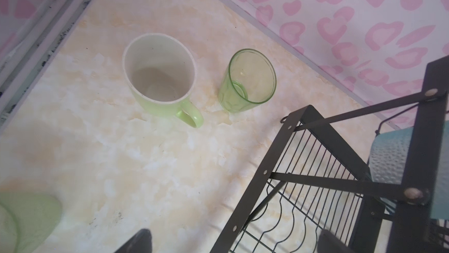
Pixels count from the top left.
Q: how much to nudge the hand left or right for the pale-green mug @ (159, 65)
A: 106 mm to the left
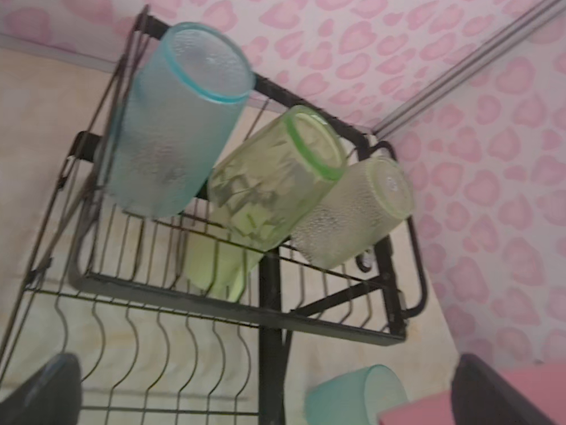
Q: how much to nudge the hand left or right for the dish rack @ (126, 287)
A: 70 mm to the left
